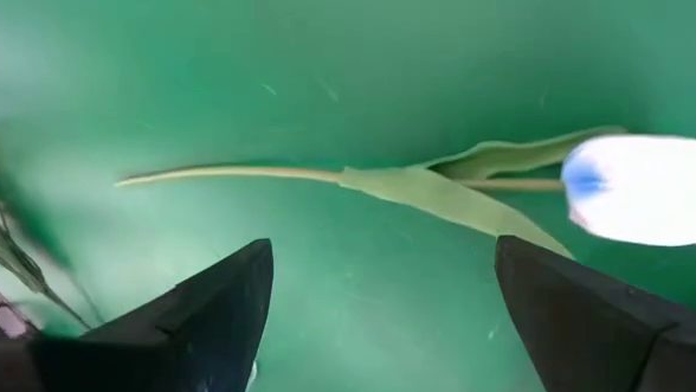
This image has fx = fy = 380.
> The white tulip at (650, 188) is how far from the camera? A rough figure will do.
5 in, roughly.
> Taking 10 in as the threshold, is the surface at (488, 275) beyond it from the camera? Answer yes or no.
no
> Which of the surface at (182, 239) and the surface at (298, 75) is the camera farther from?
Farther: the surface at (182, 239)
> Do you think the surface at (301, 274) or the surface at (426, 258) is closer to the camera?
The nearer one is the surface at (426, 258).
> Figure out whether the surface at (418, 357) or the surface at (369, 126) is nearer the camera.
The closer one is the surface at (369, 126).
